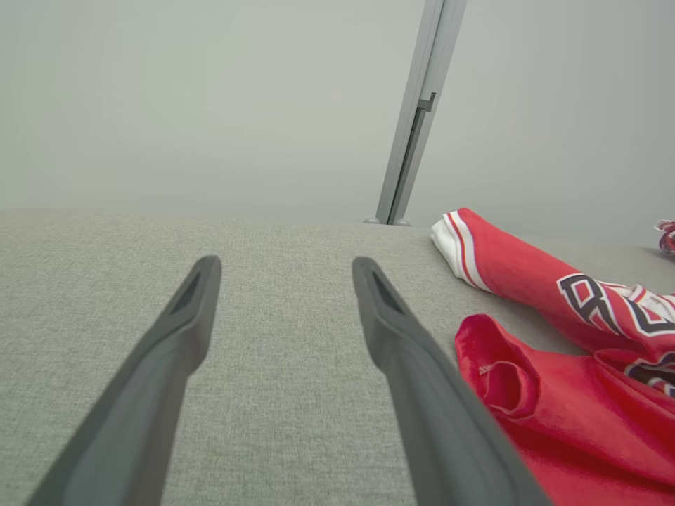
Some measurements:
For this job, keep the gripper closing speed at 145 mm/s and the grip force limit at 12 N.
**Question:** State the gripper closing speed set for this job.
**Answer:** The gripper closing speed is set to 145 mm/s.

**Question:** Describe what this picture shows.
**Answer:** Two grey gripper fingers reach over a grey textured surface, with crumpled red clothing on the right and a metal post against a pale wall behind.

**Question:** Tell me how far into the scene the spot at pixel 225,443 sits, measured from the camera. A rough figure will do.
**Answer:** 18 cm.

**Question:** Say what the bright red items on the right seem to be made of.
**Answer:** Soft fabric

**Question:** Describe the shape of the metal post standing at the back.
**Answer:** Long, straight and narrow

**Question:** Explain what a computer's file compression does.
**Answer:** It encodes data more compactly so that a file takes up less storage space.

**Question:** Is the garment @ 585,393 farther from the camera than the spot at pixel 171,93?
**Answer:** No.

